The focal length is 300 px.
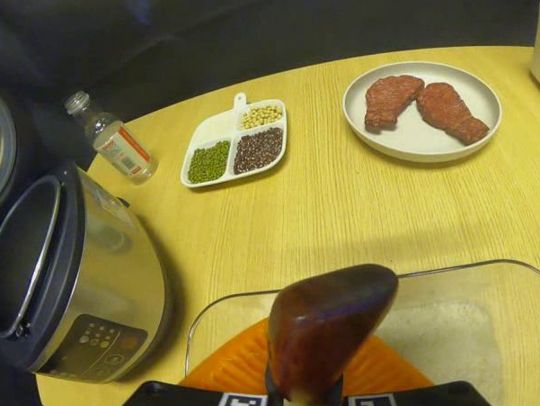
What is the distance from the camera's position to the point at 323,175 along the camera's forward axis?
0.34 m

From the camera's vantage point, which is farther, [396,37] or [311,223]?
[396,37]

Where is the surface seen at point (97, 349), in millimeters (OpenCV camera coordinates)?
(-163, 150, 194)

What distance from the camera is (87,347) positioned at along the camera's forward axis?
18.4 centimetres

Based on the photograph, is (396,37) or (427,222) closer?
(427,222)

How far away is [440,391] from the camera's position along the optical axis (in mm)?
58

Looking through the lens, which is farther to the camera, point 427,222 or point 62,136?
point 62,136

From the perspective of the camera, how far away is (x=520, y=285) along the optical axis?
0.17 m

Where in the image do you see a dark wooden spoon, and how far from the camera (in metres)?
(329, 320), 0.065 metres

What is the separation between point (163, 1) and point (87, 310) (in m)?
0.62

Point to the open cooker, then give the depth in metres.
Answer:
[88,281], 0.194 metres

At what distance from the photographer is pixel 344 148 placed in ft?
1.14

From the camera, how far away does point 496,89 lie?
0.31 meters

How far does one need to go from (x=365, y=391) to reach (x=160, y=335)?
260 mm

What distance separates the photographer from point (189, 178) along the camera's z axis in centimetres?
40.5

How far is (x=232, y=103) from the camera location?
20.67 inches

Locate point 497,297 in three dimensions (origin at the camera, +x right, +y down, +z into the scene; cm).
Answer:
(19.1, 9.5, 17.6)

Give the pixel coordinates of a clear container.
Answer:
(520,370)

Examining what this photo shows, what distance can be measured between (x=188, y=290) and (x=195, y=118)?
0.39 metres

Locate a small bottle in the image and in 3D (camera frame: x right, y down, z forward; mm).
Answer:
(117, 140), at (-239, -105, 390)

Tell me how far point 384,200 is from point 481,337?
0.19 m
